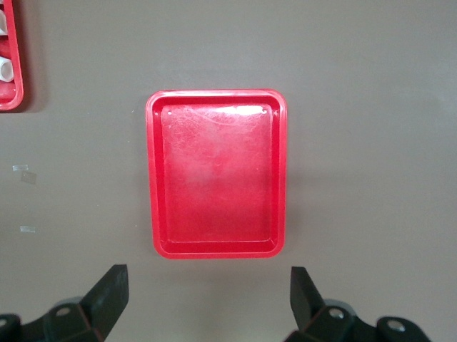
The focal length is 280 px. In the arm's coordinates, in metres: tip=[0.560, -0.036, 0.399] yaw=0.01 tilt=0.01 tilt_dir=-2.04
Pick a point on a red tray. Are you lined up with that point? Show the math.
Red tray: at (218, 142)
Going straight down, the gripper lands at: (224, 176)
Offset right in the picture ≈ -0.010 m
Offset up in the picture ≈ 0.070 m
Picture right, in the arm's axes = (cos(yaw), sin(yaw)) = (cos(0.01), sin(0.01)) = (1.000, 0.010)
Picture up, in the arm's axes = (-sin(yaw), cos(yaw)) = (-0.010, 1.000)
Move = offset right * picture right + offset up * picture up = -0.010 * (1.000, 0.010) + 0.070 * (-0.010, 1.000) = (-0.011, 0.070) m
New position = tip + move = (0.560, -0.036) + (-0.011, 0.070) = (0.549, 0.034) m
Distance to move = sqrt((-0.011)^2 + 0.070^2) = 0.071 m
Lined up (within 0.02 m)? 0.071 >= 0.02, so no
